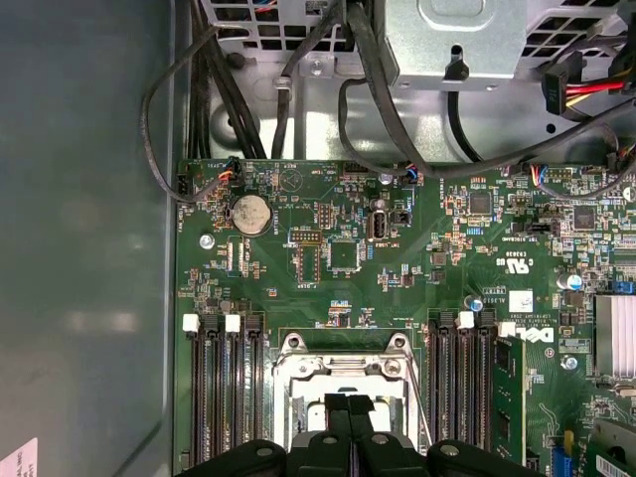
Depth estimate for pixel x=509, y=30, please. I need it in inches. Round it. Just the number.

5

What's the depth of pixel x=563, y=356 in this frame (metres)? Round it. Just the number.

0.21

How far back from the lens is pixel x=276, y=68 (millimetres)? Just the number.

229

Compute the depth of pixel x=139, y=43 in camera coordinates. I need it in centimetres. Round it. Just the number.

17

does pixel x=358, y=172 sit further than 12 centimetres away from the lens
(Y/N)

Y

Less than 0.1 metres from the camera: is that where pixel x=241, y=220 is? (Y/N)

N

